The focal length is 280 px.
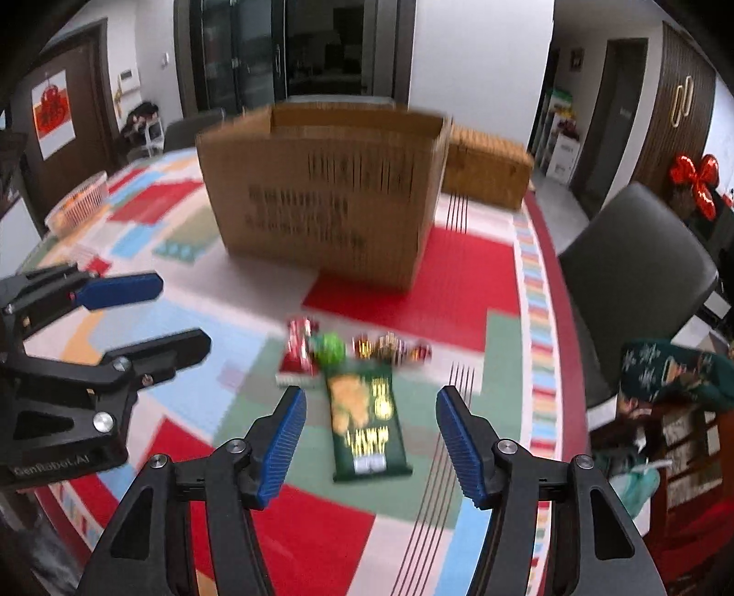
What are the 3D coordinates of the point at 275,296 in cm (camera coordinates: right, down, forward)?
(-9.7, -2.0, 27.2)

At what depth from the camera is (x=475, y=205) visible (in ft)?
1.342

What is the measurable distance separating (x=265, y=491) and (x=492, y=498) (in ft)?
0.208

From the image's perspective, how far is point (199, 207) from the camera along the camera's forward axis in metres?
0.398

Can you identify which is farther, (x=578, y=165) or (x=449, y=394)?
(x=578, y=165)

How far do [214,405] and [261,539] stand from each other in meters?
0.113

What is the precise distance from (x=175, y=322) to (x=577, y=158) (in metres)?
3.786

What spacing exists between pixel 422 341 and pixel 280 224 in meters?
0.174

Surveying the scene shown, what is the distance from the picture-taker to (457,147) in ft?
1.215

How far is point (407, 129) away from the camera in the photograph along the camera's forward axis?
0.893 feet

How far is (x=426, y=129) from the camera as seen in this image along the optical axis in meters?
0.265

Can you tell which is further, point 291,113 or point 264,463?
point 291,113

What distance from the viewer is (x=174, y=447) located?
169 millimetres

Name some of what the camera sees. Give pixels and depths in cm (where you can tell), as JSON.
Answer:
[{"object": "white basket", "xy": [78, 202]}, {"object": "red packet", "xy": [298, 353], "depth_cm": 21.2}, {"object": "open cardboard box", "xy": [326, 193], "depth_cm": 21.1}, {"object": "green snack bag", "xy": [367, 422], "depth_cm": 18.7}, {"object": "green round snack", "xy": [331, 349], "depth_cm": 21.5}]

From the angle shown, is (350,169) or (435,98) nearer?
(350,169)

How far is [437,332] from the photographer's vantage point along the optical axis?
0.251 meters

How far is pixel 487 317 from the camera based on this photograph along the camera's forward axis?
0.264 meters

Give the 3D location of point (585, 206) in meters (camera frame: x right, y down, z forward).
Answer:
(2.284, -1.163, 2.207)
